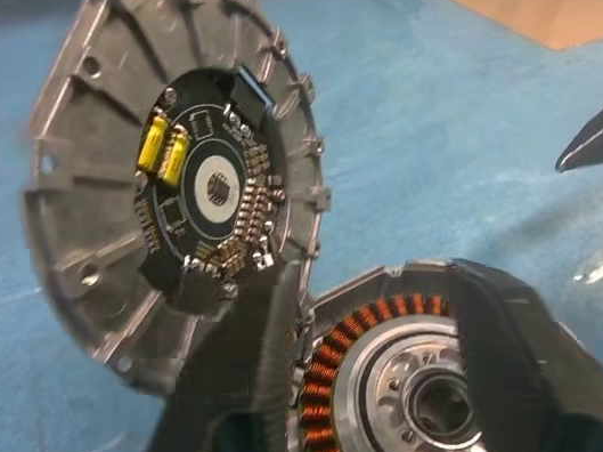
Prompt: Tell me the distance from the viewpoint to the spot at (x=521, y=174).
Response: 23.9 cm

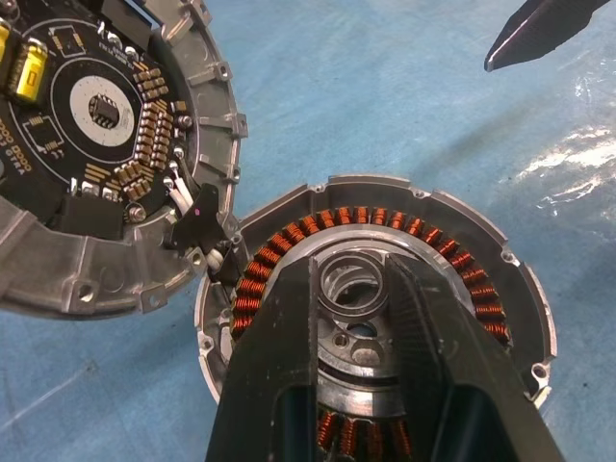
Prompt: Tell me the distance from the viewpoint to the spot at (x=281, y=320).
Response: 7.1 cm

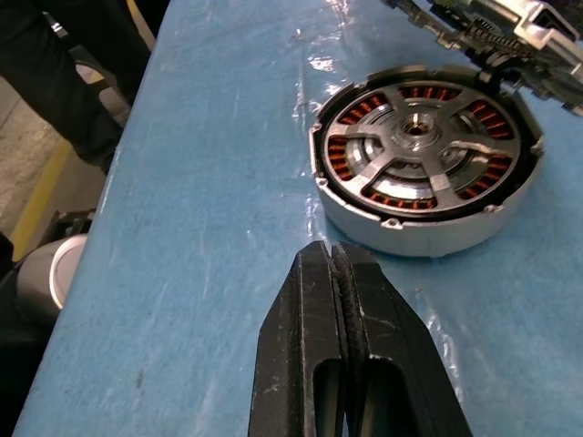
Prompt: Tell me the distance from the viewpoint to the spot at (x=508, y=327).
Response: 13.2 cm

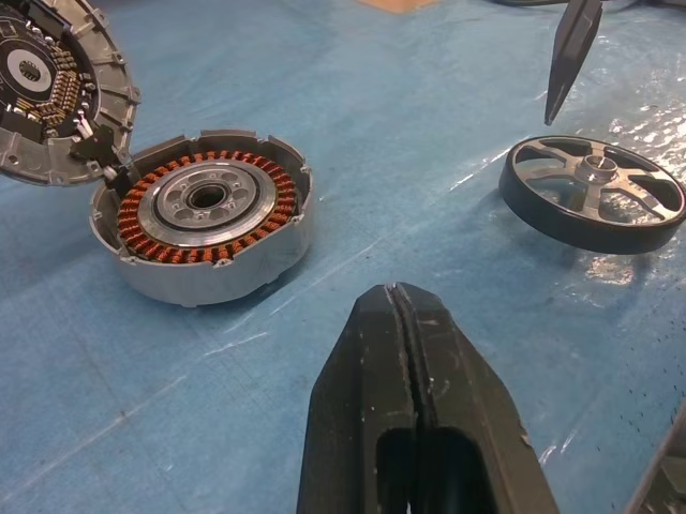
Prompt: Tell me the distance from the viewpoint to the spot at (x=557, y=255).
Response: 19.8 cm

